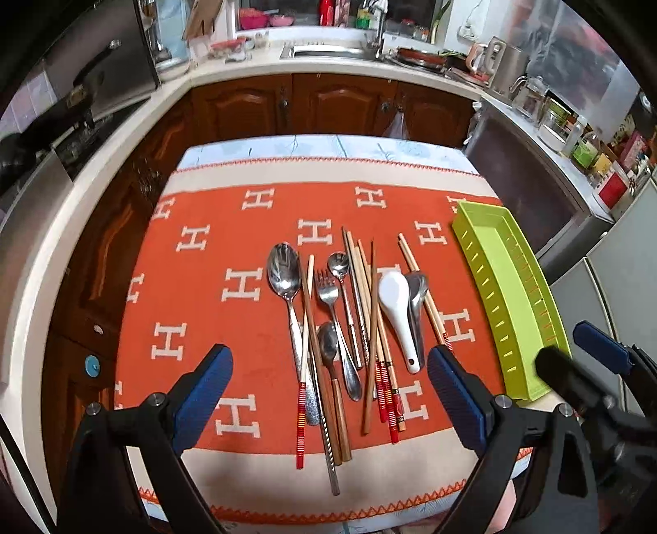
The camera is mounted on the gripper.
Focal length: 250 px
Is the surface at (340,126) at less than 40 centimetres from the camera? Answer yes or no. No.
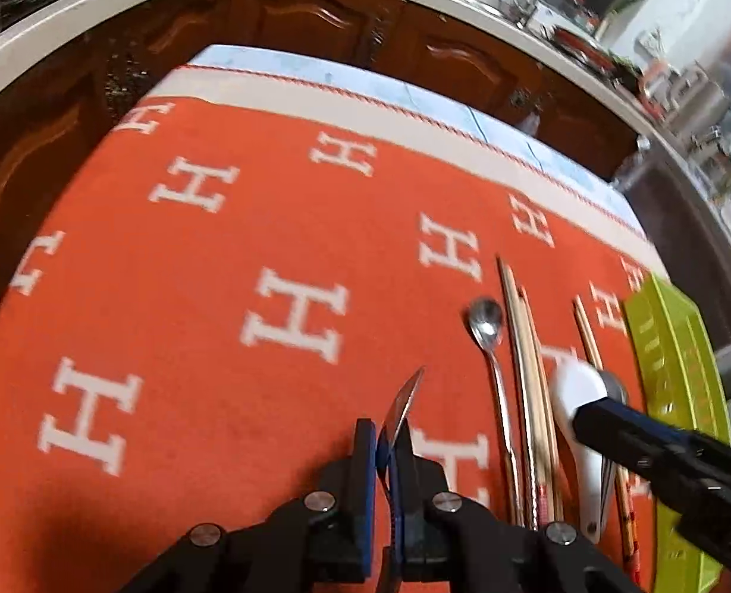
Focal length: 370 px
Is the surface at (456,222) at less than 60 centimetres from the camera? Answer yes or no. Yes.
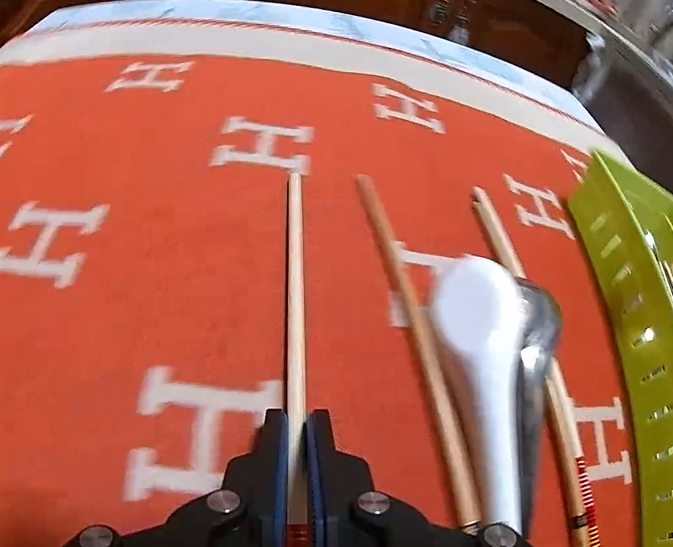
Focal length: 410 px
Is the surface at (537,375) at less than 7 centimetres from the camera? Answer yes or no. No.
